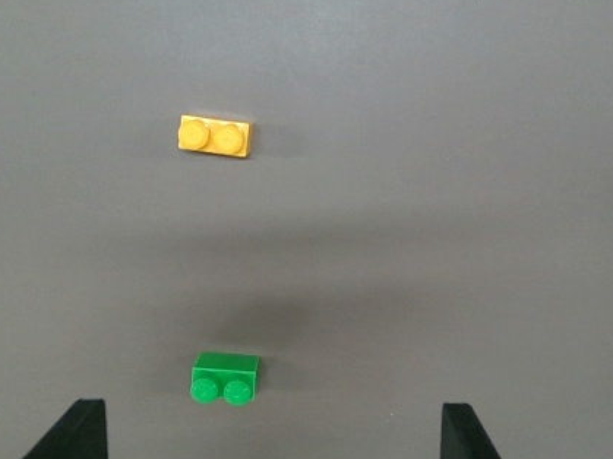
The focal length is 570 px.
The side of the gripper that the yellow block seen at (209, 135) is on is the left.
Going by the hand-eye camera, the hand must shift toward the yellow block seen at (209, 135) up.
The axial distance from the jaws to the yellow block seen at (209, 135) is 14.4 in.
